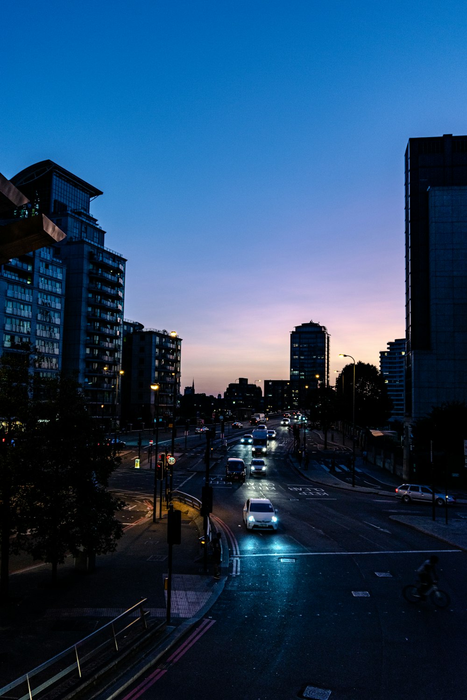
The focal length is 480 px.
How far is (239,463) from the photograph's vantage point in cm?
4444

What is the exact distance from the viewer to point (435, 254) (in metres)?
65.1

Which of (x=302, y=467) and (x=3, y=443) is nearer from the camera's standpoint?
(x=3, y=443)

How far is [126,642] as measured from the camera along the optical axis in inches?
449

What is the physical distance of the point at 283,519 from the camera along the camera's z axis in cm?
2716

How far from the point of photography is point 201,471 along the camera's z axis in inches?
1981

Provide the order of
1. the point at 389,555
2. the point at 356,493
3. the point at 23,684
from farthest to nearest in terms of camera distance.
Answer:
the point at 356,493 → the point at 389,555 → the point at 23,684

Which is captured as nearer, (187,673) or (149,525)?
(187,673)

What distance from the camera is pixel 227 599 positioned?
1497cm

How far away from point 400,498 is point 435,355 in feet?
109

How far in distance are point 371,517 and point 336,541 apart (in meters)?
6.96

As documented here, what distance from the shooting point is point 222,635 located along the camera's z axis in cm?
1218

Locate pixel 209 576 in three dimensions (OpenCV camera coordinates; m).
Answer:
(-0.86, 8.24, 17.39)

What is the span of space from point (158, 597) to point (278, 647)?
492 centimetres

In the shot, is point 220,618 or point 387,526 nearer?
point 220,618

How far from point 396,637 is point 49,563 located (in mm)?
13886

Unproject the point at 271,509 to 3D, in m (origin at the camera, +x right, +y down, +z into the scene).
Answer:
(2.01, 8.54, 25.58)

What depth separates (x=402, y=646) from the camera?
11656 mm

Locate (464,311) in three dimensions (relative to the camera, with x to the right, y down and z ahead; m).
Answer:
(30.87, -5.08, 63.72)

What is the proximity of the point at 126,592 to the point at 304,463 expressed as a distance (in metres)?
42.2

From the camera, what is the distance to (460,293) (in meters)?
64.0

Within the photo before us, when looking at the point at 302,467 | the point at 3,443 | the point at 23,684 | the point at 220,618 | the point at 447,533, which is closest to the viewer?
the point at 23,684

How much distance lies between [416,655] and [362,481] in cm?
3586
